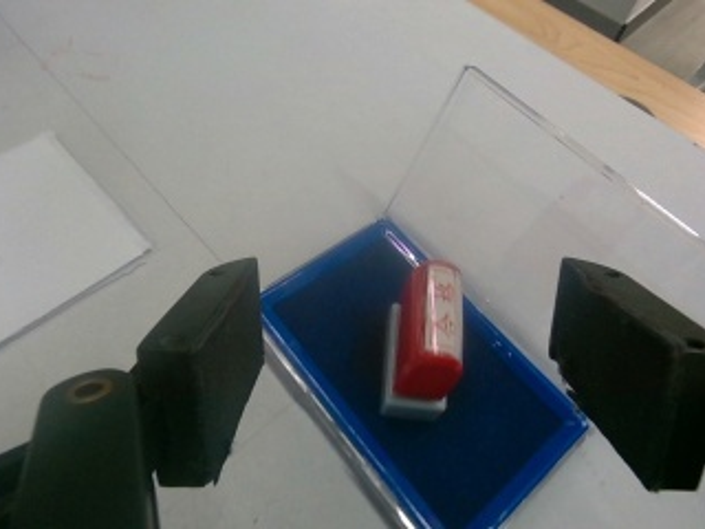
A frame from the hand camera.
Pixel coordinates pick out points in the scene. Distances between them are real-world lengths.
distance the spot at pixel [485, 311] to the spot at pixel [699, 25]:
204.4cm
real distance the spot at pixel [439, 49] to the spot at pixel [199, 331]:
34.0cm
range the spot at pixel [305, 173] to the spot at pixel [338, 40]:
13.3cm
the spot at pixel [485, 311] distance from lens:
23.9cm
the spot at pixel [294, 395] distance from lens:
20.9cm
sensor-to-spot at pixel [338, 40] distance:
34.9cm
